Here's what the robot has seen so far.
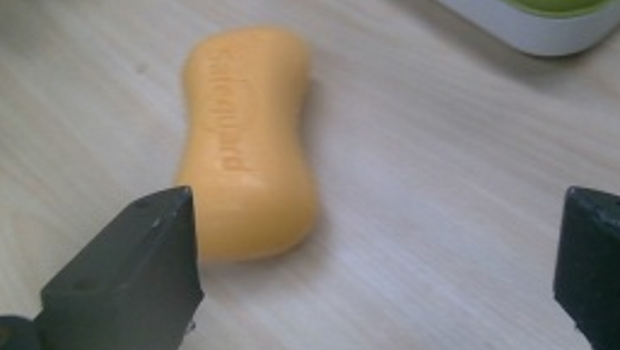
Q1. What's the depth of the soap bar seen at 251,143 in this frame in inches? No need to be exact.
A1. 7 in.

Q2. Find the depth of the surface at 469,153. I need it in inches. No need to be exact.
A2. 7 in.

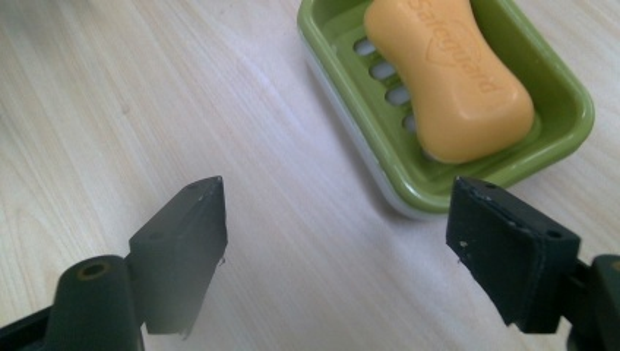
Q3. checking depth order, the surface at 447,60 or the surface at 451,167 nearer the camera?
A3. The surface at 447,60.

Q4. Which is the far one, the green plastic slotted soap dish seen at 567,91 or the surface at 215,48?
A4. The surface at 215,48.

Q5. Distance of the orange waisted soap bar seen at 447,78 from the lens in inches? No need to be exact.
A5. 5 in.

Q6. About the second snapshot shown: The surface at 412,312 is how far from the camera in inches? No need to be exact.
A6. 6 in.

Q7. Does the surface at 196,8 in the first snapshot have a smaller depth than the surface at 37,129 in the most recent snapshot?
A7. No.

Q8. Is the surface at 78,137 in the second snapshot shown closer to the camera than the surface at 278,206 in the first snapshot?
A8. No.

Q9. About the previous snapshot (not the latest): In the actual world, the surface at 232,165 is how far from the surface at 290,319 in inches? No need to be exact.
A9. 2 in.

